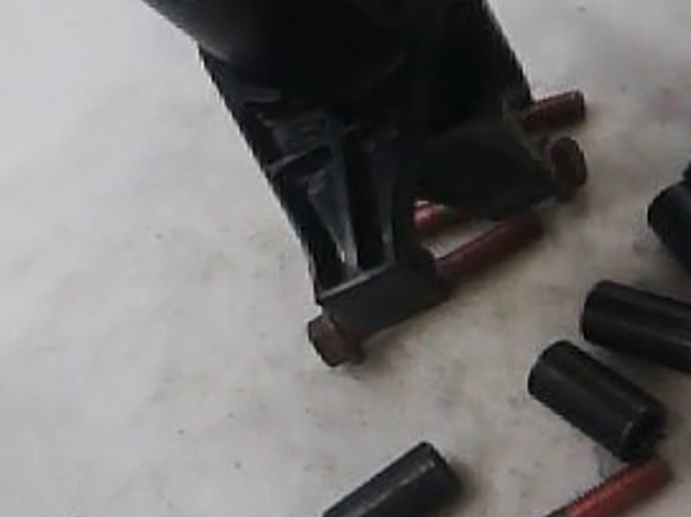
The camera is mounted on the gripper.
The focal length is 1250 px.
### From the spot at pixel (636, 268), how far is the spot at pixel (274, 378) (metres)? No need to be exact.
0.11 m

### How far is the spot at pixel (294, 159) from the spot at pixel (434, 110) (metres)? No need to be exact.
0.03 m

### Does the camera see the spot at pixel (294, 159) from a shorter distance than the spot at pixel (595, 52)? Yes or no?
yes

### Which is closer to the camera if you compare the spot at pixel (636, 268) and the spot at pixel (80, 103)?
the spot at pixel (636, 268)

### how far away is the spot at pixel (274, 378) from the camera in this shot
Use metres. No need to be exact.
0.38 m

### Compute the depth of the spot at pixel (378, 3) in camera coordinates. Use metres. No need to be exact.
0.25 m

